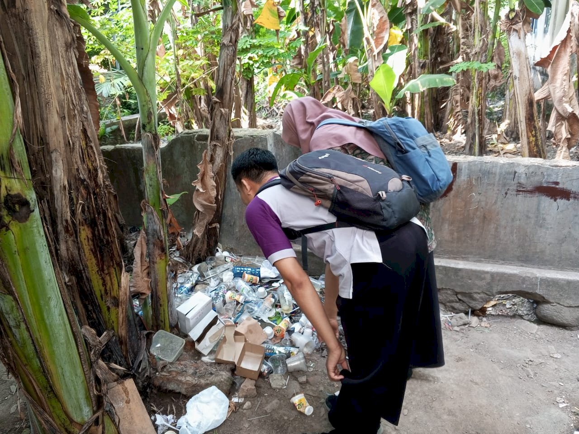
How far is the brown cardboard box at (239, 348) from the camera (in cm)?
234.2
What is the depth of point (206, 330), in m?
2.492
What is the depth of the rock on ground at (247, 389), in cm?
222.3
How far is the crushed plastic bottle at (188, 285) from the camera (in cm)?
315.0
